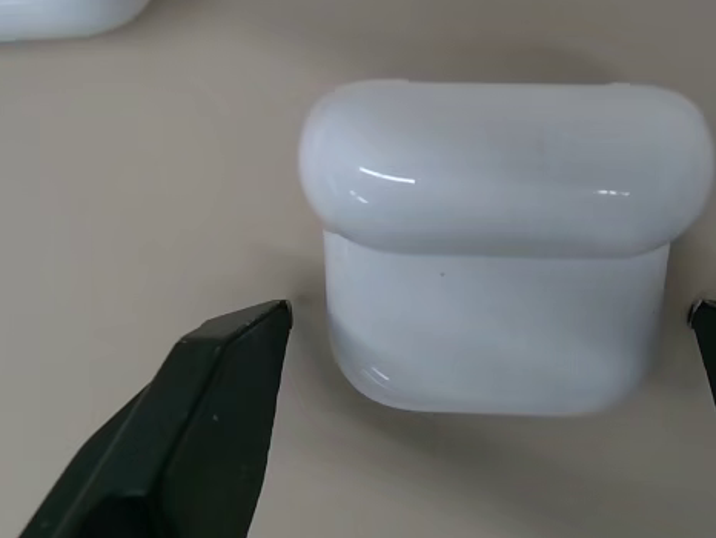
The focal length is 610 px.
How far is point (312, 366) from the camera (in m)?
0.102
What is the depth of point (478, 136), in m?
0.069
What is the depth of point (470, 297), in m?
0.086
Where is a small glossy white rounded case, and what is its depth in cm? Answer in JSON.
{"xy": [503, 219], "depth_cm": 7.1}
